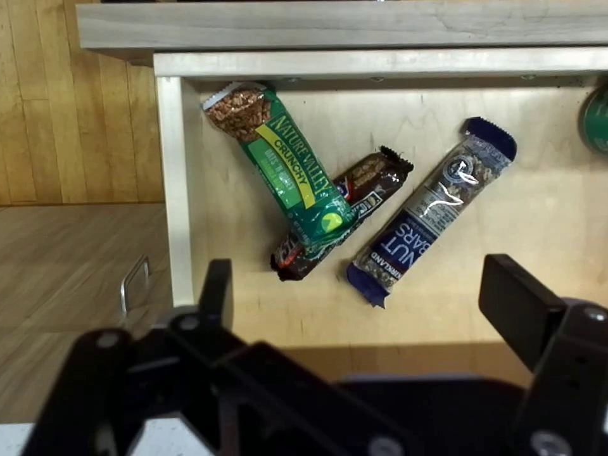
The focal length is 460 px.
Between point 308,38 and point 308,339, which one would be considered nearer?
point 308,38

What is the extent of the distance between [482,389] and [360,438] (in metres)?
0.037

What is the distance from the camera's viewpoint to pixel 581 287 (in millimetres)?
404

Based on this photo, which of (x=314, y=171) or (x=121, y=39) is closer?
(x=121, y=39)

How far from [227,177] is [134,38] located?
13.9cm

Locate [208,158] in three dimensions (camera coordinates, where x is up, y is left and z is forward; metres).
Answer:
(0.053, 0.073, 0.348)

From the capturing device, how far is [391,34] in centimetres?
24.7

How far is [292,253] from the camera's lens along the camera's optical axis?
342 mm

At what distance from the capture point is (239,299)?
374 mm

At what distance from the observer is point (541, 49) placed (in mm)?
266

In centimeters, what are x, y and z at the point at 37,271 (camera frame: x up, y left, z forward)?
(-5.7, 34.9, 58.4)

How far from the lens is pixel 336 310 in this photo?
0.386m

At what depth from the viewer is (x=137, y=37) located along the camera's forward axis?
0.229 m

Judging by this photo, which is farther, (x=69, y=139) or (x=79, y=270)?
(x=69, y=139)

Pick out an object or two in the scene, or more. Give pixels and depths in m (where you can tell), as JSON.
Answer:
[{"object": "dark-brown wrapped snack bar", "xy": [370, 190], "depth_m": 0.348}, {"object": "navy-ended clear-wrapped nut bar", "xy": [434, 209]}, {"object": "flat green wrapped granola bar", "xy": [285, 168], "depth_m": 0.305}]

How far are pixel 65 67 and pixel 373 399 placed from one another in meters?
1.062

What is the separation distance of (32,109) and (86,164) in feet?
0.514

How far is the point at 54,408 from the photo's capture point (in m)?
0.085
